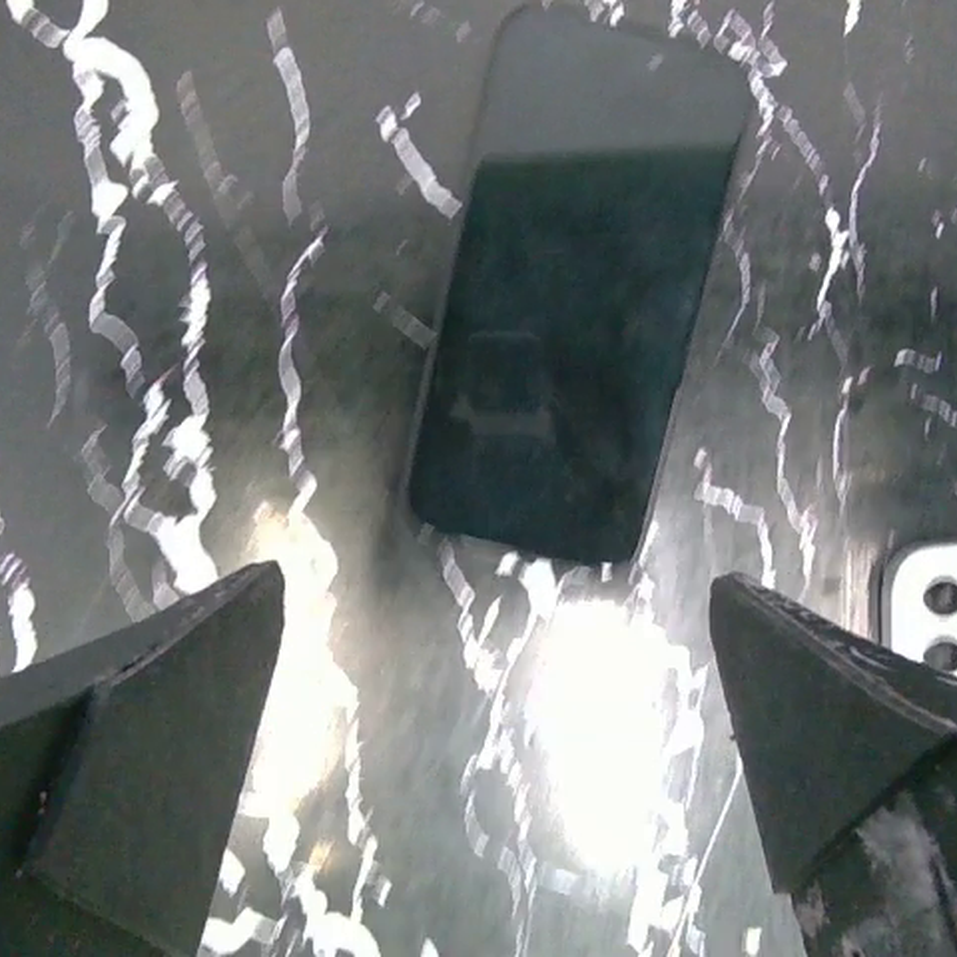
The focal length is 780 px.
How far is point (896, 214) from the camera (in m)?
0.221
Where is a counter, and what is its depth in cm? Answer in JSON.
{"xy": [102, 300], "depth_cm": 21.7}
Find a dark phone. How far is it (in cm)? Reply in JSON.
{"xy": [575, 300], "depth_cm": 22.0}
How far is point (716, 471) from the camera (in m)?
0.227
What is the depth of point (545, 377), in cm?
22.2
